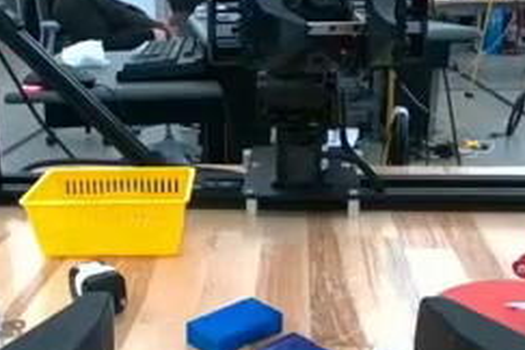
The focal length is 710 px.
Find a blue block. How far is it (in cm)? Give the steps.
Pixel: (227, 329)
Opposite edges: (194, 344), (271, 309)
Apparent span = √((271 − 194)² + (344 − 309)²) = 85 px
Physical span ≈ 6.2 cm
Distance = focal length × physical span ÷ apparent span = 710 × 6.2 ÷ 85 = 51.8 cm
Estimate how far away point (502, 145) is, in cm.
358.5
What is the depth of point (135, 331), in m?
0.52
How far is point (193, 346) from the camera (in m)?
0.49
